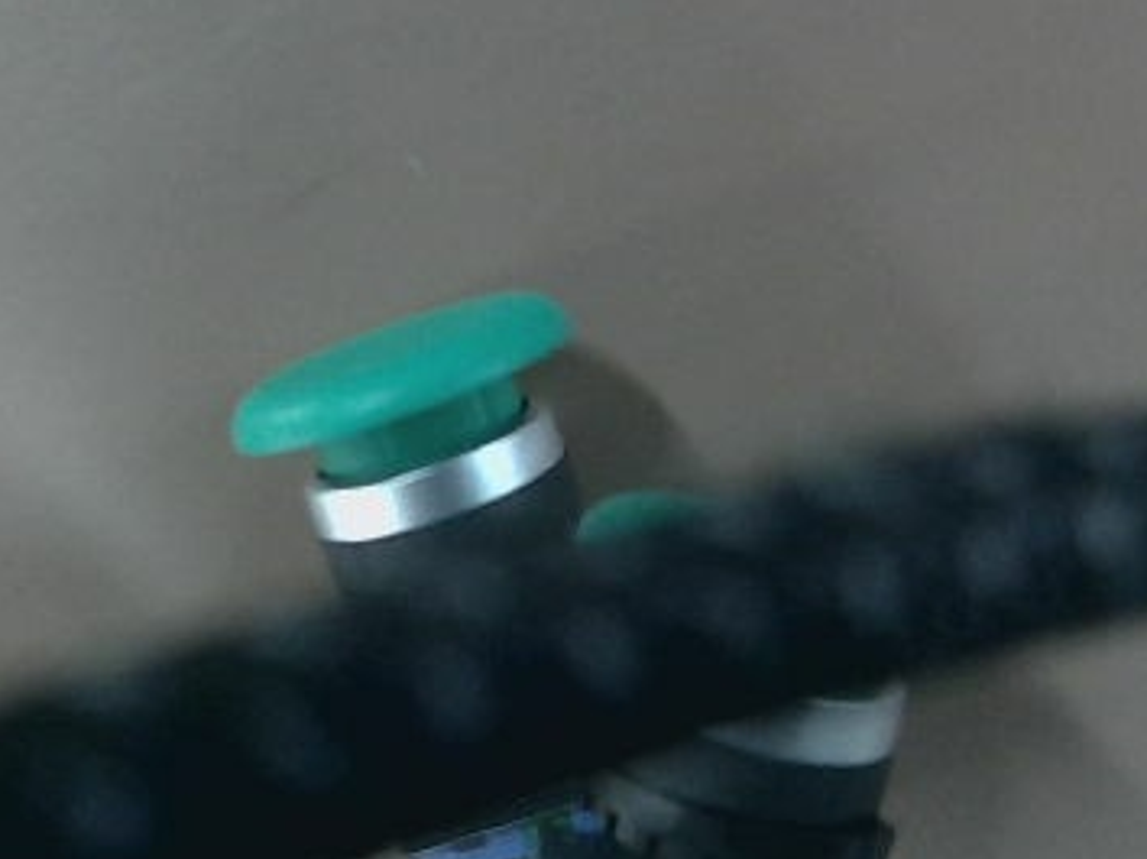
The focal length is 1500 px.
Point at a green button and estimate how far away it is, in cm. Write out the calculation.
Position in the image: (419, 390)
Endpoints: (245, 452), (565, 338)
Apparent span = √((565 − 245)² + (452 − 338)²) = 340 px
Physical span ≈ 3.7 cm
Distance = focal length × physical span ÷ apparent span = 1500 × 3.7 ÷ 340 = 16.3 cm
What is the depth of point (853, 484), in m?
0.185
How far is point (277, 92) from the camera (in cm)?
17.8
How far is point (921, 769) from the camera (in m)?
0.193
